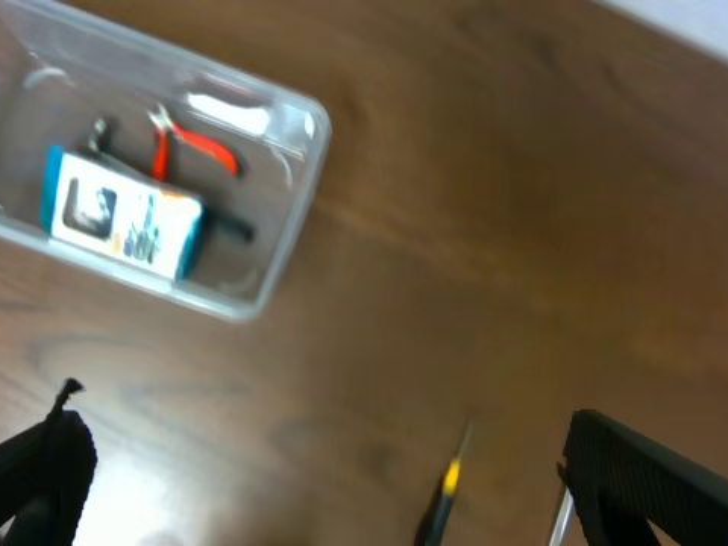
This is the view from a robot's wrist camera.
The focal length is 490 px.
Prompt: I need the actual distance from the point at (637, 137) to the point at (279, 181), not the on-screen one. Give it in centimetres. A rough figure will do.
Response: 39 centimeters.

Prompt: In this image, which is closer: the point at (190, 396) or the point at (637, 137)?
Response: The point at (190, 396).

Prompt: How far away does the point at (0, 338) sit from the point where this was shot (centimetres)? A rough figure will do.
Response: 42 centimeters.

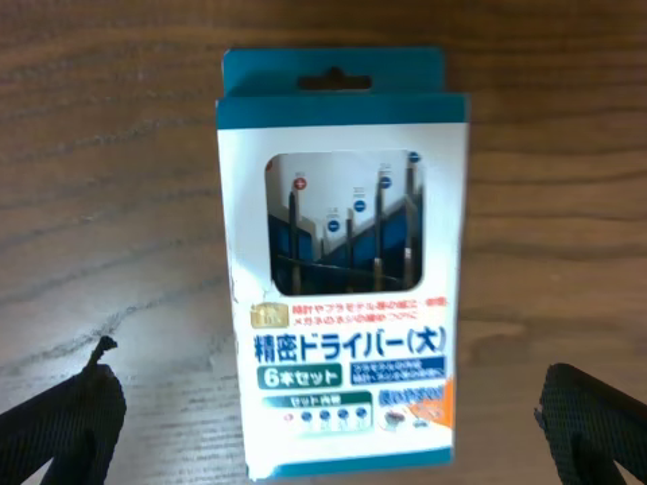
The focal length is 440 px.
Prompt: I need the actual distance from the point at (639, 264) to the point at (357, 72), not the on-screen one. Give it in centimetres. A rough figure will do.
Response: 13 centimeters.

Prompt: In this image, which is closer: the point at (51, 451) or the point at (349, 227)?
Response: The point at (51, 451).

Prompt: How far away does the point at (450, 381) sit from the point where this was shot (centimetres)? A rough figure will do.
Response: 15 centimeters.

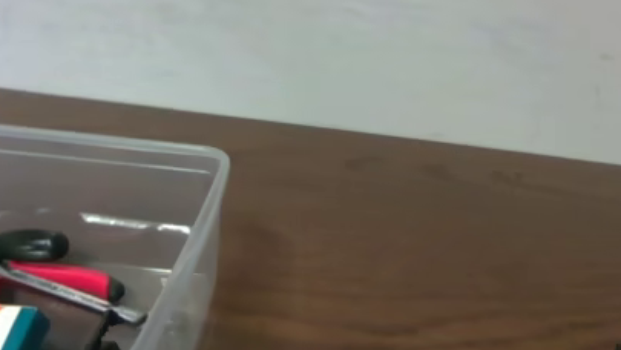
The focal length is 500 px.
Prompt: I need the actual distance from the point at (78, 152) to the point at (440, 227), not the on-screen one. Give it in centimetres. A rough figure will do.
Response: 29 centimeters.

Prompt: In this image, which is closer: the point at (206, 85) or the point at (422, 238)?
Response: The point at (422, 238).

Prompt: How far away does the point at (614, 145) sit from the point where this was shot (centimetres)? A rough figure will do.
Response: 58 centimeters.

